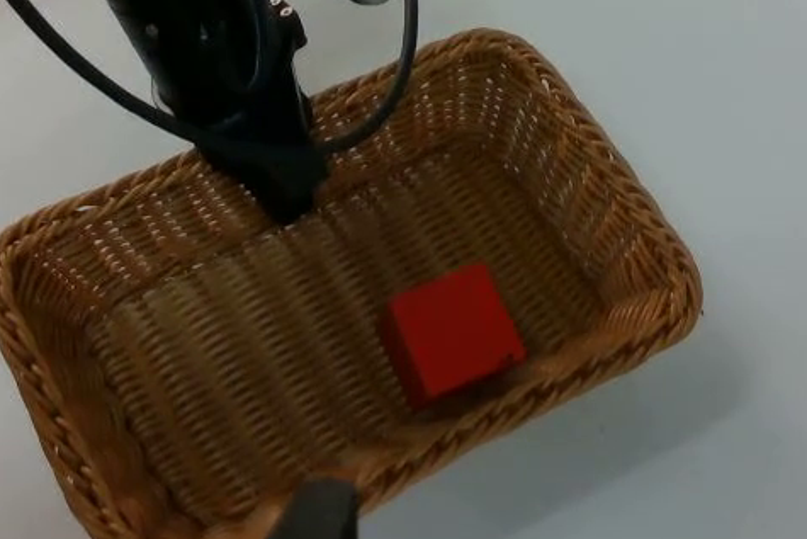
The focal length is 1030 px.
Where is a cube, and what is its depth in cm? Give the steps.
Pixel: (451, 330)
Edges: (393, 358), (505, 308)
Apparent size = sqrt((505 - 393)^2 + (358 - 308)^2) = 123 px
Physical size ≈ 5.9 cm
Depth = focal length * physical size / apparent size = 1030 * 5.9 / 123 = 49.4 cm
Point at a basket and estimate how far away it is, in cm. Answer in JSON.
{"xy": [609, 187], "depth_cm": 51.5}
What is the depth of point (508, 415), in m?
0.461
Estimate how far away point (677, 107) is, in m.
0.613
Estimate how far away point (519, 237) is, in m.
0.554
